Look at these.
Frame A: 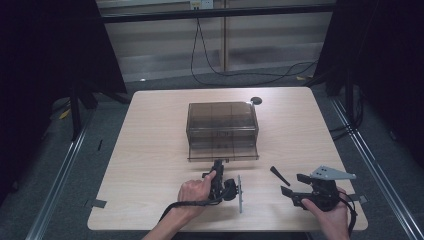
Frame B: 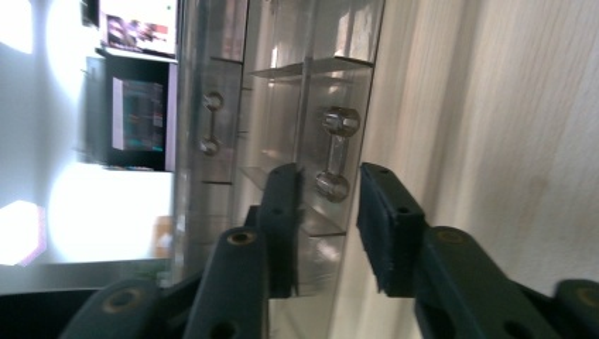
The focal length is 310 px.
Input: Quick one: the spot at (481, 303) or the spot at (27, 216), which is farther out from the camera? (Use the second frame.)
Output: The spot at (27, 216)
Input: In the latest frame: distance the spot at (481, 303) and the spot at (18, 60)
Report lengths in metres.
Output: ~3.71m
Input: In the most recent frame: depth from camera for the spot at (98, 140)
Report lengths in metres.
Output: ~3.12m
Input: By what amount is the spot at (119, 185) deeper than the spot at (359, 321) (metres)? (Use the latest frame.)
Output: ~3.07m
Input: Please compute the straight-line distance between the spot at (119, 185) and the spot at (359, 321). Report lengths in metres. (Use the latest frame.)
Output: ~3.65m
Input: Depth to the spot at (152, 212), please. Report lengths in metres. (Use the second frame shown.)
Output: ~3.41m
